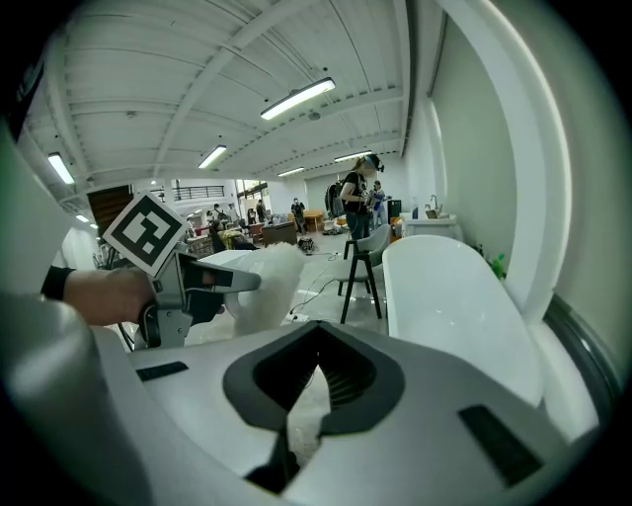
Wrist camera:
### Pixel (197,308) vs the tub: is the first one nearer the camera?
yes

